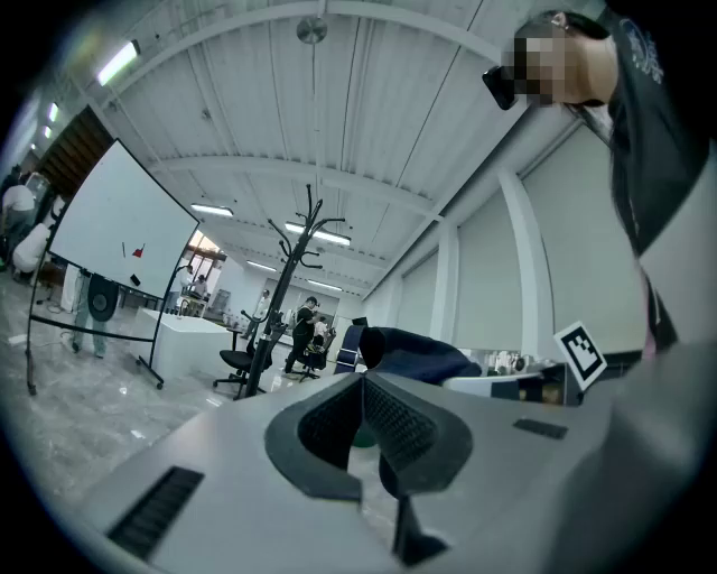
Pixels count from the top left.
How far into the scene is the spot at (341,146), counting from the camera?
Around 5.2 ft.
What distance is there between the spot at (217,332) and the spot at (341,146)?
I get 9.8 ft.
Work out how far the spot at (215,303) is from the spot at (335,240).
The distance is about 15.9 ft.
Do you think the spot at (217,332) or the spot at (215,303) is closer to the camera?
Closer: the spot at (217,332)
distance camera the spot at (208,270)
The camera is 14.3 ft from the spot at (208,270).
